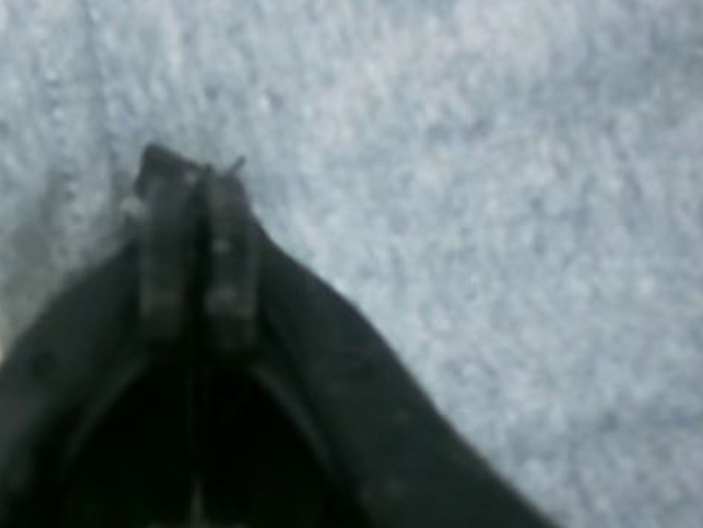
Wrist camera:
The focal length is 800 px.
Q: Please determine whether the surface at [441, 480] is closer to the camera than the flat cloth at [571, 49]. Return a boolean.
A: True
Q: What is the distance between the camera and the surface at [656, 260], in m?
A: 0.142
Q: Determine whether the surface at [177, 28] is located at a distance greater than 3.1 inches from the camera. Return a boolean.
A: True
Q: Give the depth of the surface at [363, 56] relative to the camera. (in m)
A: 0.131
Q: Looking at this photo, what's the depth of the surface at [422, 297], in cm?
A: 13.6
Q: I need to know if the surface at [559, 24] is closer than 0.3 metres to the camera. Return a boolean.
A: True
